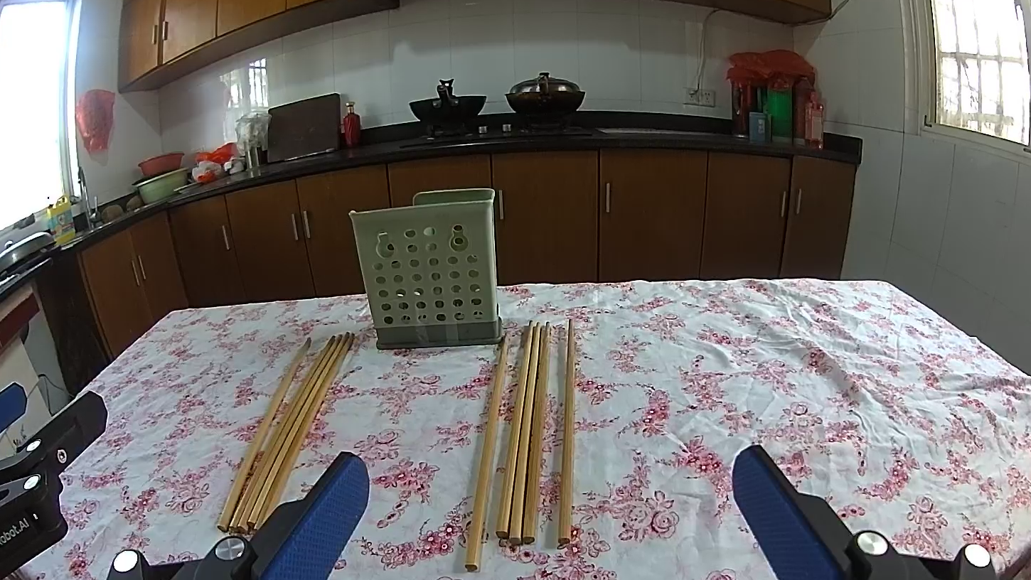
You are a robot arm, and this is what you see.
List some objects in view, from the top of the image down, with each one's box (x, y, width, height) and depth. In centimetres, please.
1. red plastic bag: [727, 50, 89, 40], 163.5 cm
2. black wok: [409, 79, 77, 47], 151.7 cm
3. black wok: [506, 91, 79, 26], 158.3 cm
4. black cutting board: [267, 93, 74, 69], 177.1 cm
5. red bottle: [343, 102, 18, 46], 178.1 cm
6. red plastic bag: [195, 142, 43, 25], 174.1 cm
7. wooden chopstick: [521, 323, 31, 221], 26.5 cm
8. wooden chopstick: [250, 334, 105, 196], 23.8 cm
9. wooden chopstick: [232, 335, 107, 197], 24.7 cm
10. wooden chopstick: [465, 337, 43, 234], 23.4 cm

